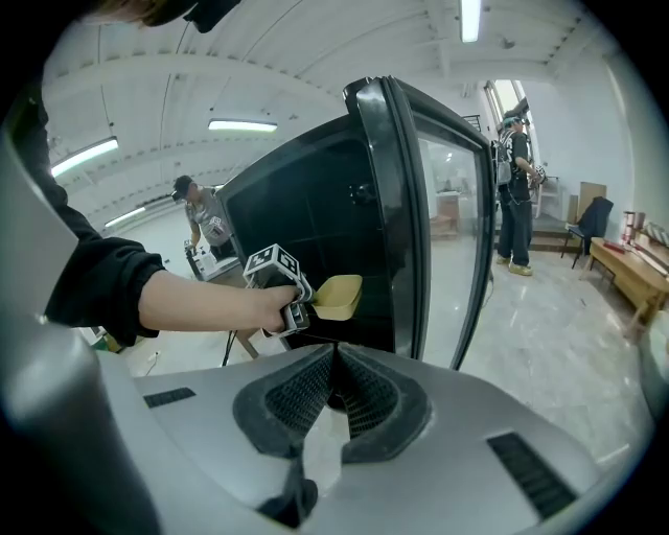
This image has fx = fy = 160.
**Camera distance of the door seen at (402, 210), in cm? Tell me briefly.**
That's 13.8 centimetres.

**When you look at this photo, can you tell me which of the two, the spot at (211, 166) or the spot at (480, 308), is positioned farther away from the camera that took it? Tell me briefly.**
My answer is the spot at (211, 166).

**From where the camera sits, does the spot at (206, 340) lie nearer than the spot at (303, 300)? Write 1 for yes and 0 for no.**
0

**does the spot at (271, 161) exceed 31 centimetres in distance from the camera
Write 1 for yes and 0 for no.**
0

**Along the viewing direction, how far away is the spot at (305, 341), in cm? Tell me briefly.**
The depth is 46.3 centimetres.

